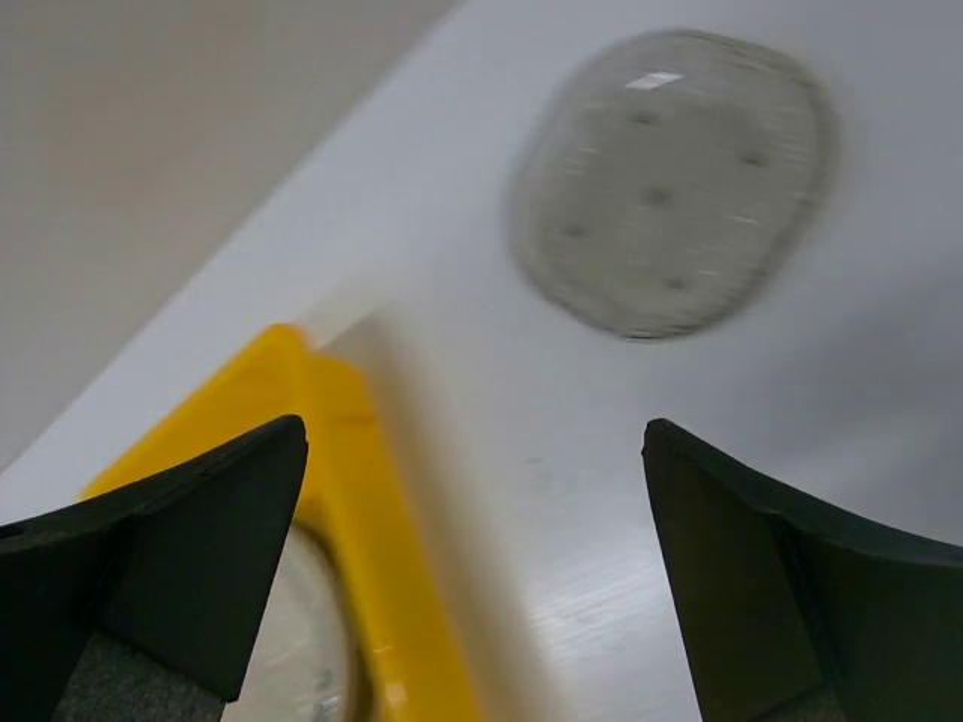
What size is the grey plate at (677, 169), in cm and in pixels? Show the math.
Real span ≈ 15.8 cm
Edge pixels: (586, 321), (752, 45)
Span in the image = √((752 - 586)² + (321 - 45)²) = 322 px
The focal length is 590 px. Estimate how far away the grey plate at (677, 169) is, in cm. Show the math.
Distance = focal length × real span / span in the image = 590 × 15.8 / 322 = 29.0 cm
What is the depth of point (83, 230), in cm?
42.8
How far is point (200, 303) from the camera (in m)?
0.50
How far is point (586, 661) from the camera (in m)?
0.28
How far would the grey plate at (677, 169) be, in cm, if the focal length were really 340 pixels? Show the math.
Distance = focal length × real span / span in the image = 340 × 15.8 / 322 = 16.7 cm
